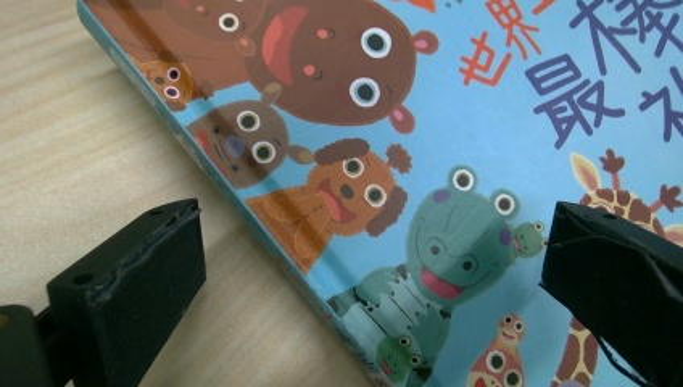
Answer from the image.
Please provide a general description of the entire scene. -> A blue, book-like item illustrated with cartoon animals, including a frog, a dog and a giraffe, lies on a light wood-grain surface. Orange and purple Chinese characters appear in its upper right area. Two black gripper fingers are visible at the left and right sides of the view.
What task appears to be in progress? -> Reaching for an illustrated book-like item
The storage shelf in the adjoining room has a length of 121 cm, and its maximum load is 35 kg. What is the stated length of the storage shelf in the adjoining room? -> The stated length of the storage shelf is 121 cm.
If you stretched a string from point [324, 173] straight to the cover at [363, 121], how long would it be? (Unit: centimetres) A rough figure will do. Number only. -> 2
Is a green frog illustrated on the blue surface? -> Yes, a green frog is illustrated on the blue surface.
